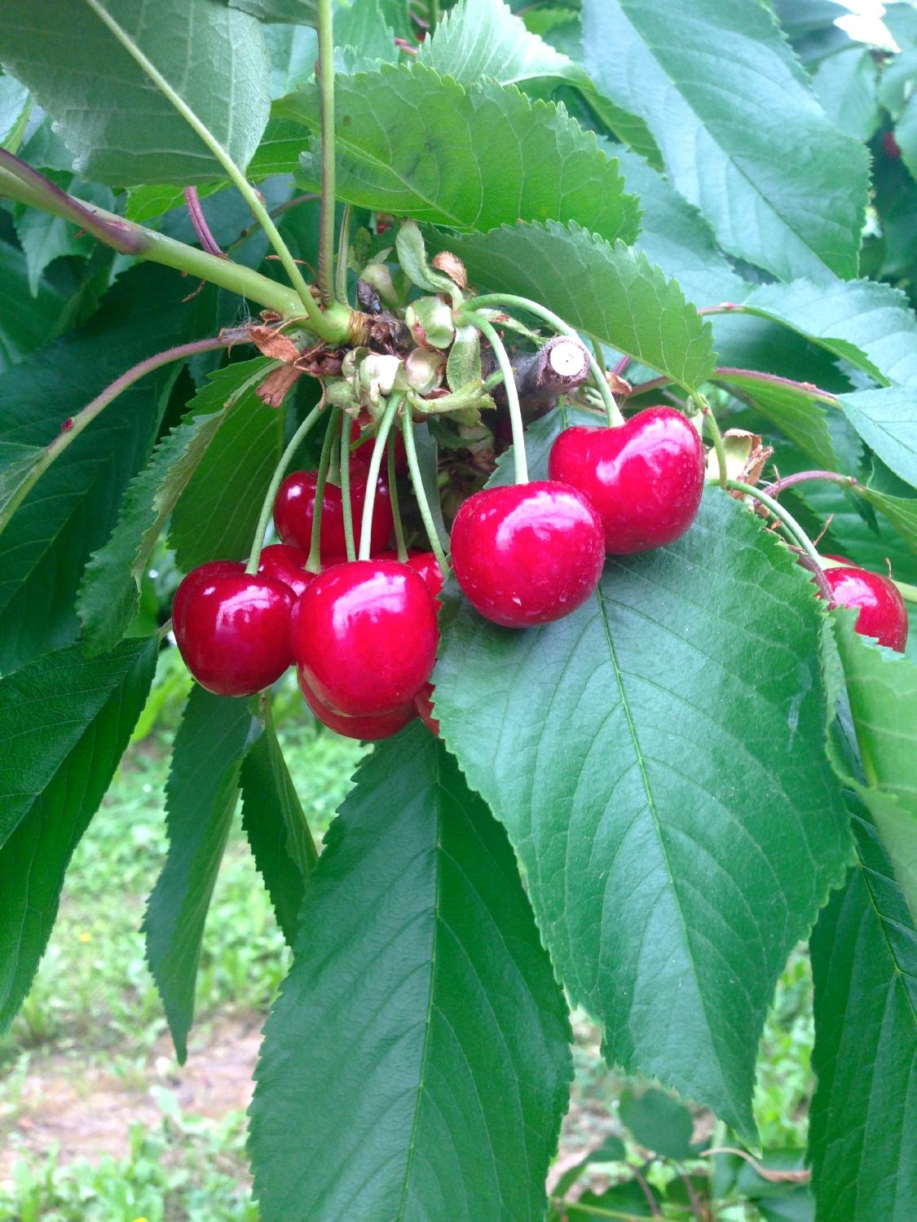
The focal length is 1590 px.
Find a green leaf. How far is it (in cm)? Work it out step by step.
Location: (664, 789)
Endpoints: (581, 417), (698, 1101)
Size in the image = sqrt((698 - 581)^2 + (1101 - 417)^2) = 694 px
Physical size: about 10.5 cm
Depth = focal length * physical size / size in the image = 1590 * 10.5 / 694 = 24.1 cm
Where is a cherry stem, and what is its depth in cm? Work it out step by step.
Location: (275, 486)
Endpoints: (246, 572), (319, 403)
Size in the image = sqrt((319 - 246)^2 + (572 - 403)^2) = 184 px
Physical size: about 3.2 cm
Depth = focal length * physical size / size in the image = 1590 * 3.2 / 184 = 27.7 cm
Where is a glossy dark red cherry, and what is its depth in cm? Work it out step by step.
Location: (636, 476)
Endpoints: (554, 442), (699, 503)
Size in the image = sqrt((699 - 554)^2 + (503 - 442)^2) = 157 px
Physical size: about 2.4 cm
Depth = focal length * physical size / size in the image = 1590 * 2.4 / 157 = 24.3 cm
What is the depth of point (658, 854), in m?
0.24
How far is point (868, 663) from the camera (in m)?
0.23
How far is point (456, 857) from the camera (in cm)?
29.7
